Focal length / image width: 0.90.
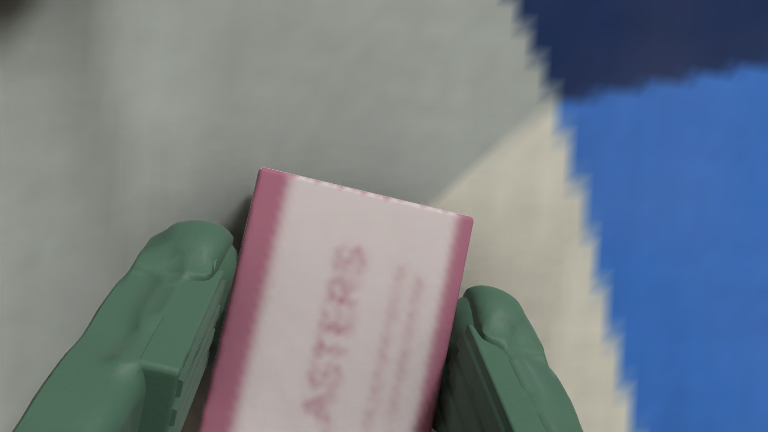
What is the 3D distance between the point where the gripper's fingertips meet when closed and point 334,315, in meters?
0.010

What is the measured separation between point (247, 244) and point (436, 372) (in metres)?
0.042

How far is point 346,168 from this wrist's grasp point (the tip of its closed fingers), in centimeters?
3.5

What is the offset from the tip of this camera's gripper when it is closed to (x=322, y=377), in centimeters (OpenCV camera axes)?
(-0.1, 0.8, -1.1)

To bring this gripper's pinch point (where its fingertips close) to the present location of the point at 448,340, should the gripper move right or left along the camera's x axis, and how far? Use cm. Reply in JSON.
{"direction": "right", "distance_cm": 2.2}

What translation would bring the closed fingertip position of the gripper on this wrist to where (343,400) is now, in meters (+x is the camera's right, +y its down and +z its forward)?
(0.002, 0.012, -0.010)

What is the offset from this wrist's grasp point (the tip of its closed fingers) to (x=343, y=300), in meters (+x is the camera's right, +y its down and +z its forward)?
(0.002, -0.006, -0.009)

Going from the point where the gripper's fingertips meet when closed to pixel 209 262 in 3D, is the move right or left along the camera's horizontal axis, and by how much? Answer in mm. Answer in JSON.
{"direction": "left", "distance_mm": 20}

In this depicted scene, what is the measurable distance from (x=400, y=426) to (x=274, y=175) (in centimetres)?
5.1

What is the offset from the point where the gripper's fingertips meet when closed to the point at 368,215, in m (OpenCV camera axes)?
(0.007, -0.021, -0.007)

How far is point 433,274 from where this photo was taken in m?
0.128

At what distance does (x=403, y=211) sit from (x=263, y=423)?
0.045 metres

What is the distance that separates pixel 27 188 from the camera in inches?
5.41

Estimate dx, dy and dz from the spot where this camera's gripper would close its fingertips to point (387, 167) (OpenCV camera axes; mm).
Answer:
(10, -32, 18)

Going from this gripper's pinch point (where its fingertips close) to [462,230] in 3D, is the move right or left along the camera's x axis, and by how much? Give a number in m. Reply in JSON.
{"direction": "right", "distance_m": 0.024}

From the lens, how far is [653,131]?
0.537 ft

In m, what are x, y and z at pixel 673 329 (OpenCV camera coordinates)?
(0.068, 0.027, 0.162)

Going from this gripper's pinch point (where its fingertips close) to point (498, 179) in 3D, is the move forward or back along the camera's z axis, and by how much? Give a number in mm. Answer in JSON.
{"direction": "forward", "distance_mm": 22}

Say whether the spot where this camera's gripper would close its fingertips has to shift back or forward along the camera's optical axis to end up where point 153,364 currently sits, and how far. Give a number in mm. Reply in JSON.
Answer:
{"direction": "back", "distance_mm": 42}

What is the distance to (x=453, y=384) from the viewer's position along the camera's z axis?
0.127 meters
